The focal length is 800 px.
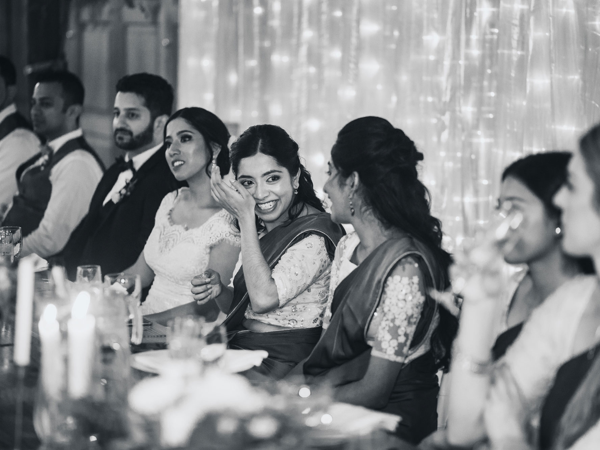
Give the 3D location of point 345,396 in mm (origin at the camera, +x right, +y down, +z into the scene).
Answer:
(123, 461, 2141)

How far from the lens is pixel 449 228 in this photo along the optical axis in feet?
12.9

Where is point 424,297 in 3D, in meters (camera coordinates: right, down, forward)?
(0.34, 0.20, 2.18)

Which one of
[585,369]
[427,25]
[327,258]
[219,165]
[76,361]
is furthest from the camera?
[427,25]

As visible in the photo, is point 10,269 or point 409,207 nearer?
point 10,269

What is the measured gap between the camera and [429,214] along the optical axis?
233 centimetres

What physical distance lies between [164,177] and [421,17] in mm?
1539

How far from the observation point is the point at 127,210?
3844mm

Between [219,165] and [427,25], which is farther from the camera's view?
[427,25]

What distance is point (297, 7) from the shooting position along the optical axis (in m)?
5.07

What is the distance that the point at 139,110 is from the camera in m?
4.17

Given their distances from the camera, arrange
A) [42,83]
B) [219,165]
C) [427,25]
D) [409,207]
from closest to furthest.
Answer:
[409,207], [219,165], [427,25], [42,83]

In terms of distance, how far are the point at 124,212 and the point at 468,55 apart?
5.92 ft

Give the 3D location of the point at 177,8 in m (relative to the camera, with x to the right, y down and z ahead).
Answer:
(-0.95, -1.68, 6.17)

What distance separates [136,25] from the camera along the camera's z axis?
640 centimetres

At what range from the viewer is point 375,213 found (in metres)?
2.33

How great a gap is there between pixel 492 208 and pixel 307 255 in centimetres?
144

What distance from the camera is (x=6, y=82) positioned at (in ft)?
18.6

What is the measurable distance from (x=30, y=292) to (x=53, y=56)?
6.18 m

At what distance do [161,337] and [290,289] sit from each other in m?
0.46

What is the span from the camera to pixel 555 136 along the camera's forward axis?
344 centimetres

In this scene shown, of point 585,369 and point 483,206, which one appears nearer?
point 585,369

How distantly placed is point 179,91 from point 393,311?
14.2 feet
